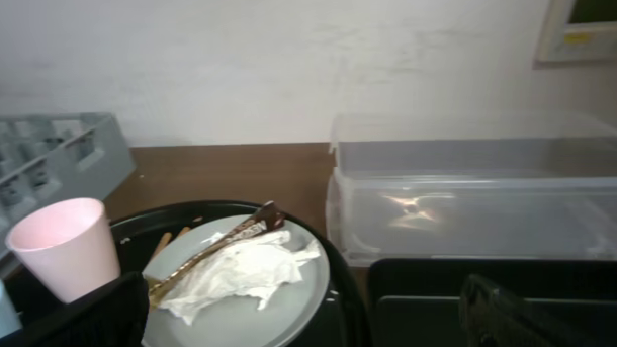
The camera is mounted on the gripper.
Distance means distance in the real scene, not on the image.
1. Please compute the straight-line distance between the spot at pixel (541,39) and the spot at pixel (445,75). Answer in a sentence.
The Euclidean distance from the spot at pixel (541,39) to the spot at pixel (445,75) measures 14.9 centimeters.
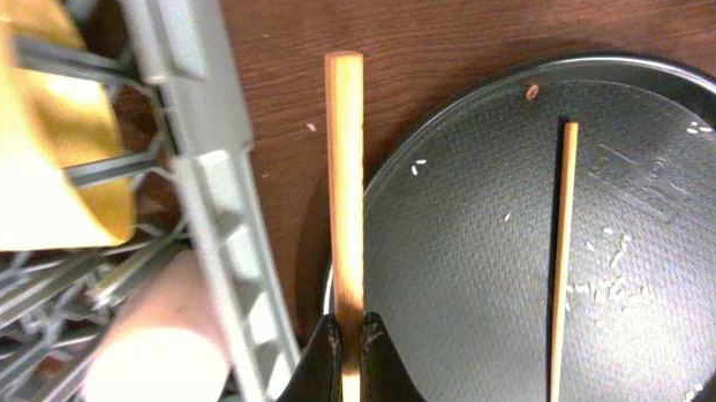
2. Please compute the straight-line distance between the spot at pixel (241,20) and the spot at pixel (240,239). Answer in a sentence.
The Euclidean distance from the spot at pixel (241,20) to the spot at pixel (240,239) measures 14.1 centimeters.
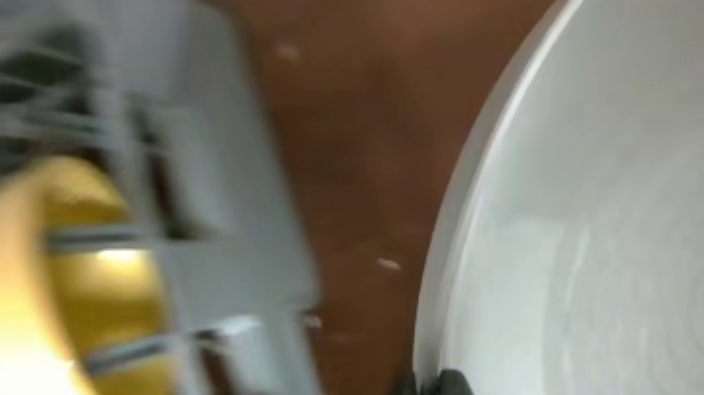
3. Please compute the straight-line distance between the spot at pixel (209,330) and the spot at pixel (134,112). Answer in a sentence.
The Euclidean distance from the spot at pixel (209,330) to the spot at pixel (134,112) measures 9.1 centimeters.
